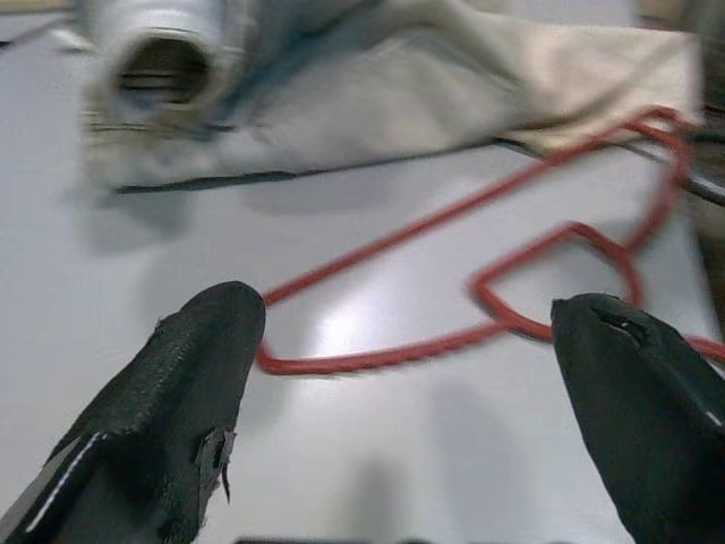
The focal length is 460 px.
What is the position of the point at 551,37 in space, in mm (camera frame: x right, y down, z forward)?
(144, -179, 344)

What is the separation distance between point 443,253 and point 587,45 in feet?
0.734

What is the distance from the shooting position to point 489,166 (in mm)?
310

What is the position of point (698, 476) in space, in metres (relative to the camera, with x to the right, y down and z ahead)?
(0.045, 0.027, 0.061)

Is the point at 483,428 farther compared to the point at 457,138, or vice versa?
the point at 457,138

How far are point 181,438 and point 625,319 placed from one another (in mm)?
76

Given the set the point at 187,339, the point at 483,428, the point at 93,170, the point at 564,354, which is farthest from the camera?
the point at 93,170

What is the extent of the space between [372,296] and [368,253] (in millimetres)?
31

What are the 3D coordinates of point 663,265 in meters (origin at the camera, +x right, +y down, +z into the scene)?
(0.158, -0.004, 0.237)

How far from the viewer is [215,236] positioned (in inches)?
10.79

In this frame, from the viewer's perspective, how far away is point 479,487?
0.164m

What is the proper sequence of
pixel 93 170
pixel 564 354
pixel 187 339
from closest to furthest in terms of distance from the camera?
pixel 187 339, pixel 564 354, pixel 93 170

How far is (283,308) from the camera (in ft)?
0.755

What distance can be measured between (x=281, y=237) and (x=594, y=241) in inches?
6.91

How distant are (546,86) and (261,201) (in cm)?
21.3

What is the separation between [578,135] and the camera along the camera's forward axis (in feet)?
1.033

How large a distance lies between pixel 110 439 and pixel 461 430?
0.486ft

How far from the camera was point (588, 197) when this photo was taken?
280 millimetres

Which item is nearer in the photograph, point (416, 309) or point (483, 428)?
point (483, 428)

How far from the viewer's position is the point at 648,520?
69 millimetres

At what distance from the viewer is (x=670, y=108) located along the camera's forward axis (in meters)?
0.324

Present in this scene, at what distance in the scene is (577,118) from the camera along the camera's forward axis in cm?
33.0

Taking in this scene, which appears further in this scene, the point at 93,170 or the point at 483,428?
the point at 93,170
